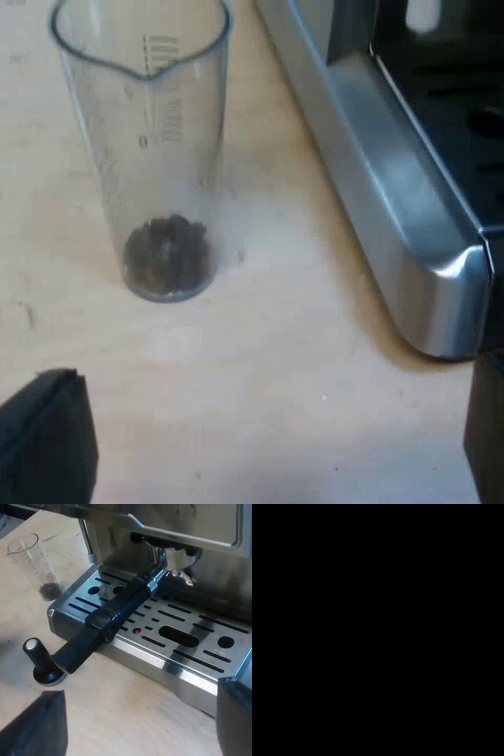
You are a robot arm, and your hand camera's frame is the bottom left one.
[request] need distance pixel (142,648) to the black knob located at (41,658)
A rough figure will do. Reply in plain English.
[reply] Taking depth into account, pixel (142,648) and the black knob located at (41,658) are 6 in apart.
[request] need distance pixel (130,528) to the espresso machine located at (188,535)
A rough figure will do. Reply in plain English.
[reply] Taking depth into account, pixel (130,528) and the espresso machine located at (188,535) are 2 in apart.
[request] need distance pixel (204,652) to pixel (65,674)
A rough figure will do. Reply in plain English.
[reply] Taking depth into account, pixel (204,652) and pixel (65,674) are 8 in apart.
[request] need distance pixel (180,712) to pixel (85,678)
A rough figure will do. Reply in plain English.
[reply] Taking depth into account, pixel (180,712) and pixel (85,678) are 6 in apart.
